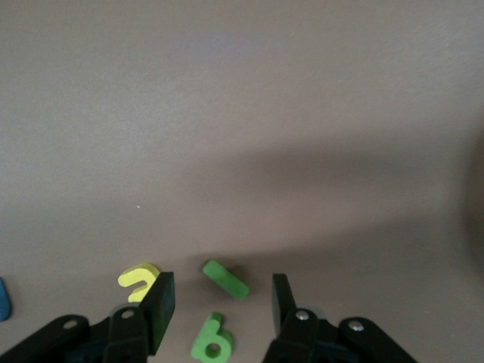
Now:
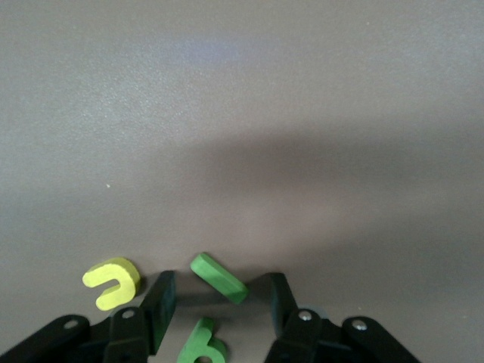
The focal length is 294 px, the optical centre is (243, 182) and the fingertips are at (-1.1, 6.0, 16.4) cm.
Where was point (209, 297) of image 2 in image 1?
[218, 294]
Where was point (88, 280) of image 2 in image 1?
[122, 281]
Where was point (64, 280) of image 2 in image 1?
[103, 281]
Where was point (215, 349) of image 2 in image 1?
[222, 337]
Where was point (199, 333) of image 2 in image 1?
[209, 324]
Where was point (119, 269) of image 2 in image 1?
[146, 272]
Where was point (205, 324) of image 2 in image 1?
[214, 316]
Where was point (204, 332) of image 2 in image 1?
[214, 323]
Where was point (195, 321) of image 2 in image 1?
[207, 313]
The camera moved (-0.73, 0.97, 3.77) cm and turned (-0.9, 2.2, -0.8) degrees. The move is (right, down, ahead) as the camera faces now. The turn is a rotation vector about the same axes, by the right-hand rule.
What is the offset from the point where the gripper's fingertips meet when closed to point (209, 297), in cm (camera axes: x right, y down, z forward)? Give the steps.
In image 1: (218, 294)
Lens distortion: small
Corrected for the turn = (218, 294) rotated by (0.9, -2.2, 0.8) degrees = (205, 289)
Disparity in y = 289 - 297 = -8 px, too small to triangulate
Depth ~ 15.5 cm
Right of the camera = (x - centre x) * depth / focal length = (209 - 243) * 15.5 / 294 = -1.8 cm
Down from the camera = (y - centre y) * depth / focal length = (297 - 182) * 15.5 / 294 = 6.1 cm
Offset = (right, down, depth) - fingertips = (-1.8, 6.1, 15.5) - (-1.1, 6.0, 16.4) = (-0.7, 0.1, -0.9) cm
Between the fingers? yes
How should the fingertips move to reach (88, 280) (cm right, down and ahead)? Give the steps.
In image 1: (122, 281)
Lens distortion: small
Corrected for the turn = (122, 281) rotated by (0.9, -2.2, 0.8) degrees = (108, 276)
Disparity in x = 108 - 88 = 20 px
Pixels from centre = 108 - 243 = -135 px
Depth = (focal length * move right - pixels from centre * move ahead) / disparity = (294 * (-0.73) - (-135) * 3.77) / 20 = (-214.62 - (-508.95)) / 20 = 294.33 / 20 = 14.7 cm
Right of the camera ~ -7.9 cm
Down from the camera ~ 5.0 cm
Offset = (right, down, depth) - fingertips = (-7.9, 5.0, 14.7) - (-1.1, 6.0, 16.4) = (-6.8, -1.0, -1.7) cm
Between the fingers? no
